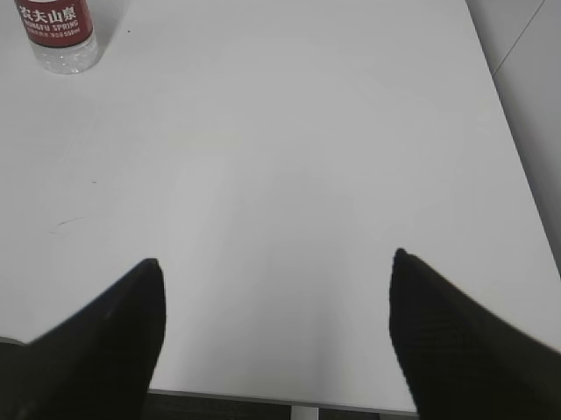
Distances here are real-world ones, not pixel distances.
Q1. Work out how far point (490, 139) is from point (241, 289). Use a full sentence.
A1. The segment joining point (490, 139) and point (241, 289) has a length of 0.319 m.

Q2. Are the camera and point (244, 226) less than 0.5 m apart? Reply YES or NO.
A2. YES.

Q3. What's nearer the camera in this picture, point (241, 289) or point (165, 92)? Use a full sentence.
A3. Between point (241, 289) and point (165, 92), the one closer to the camera is point (241, 289).

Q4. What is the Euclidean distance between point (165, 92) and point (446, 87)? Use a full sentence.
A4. The actual distance between point (165, 92) and point (446, 87) is close to 0.321 m.

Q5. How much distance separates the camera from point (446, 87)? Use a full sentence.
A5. Looking through the camera, point (446, 87) is about 0.509 m away.

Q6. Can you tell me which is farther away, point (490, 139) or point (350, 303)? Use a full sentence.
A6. Depth comparison of point (490, 139) and point (350, 303): the farther is point (490, 139).

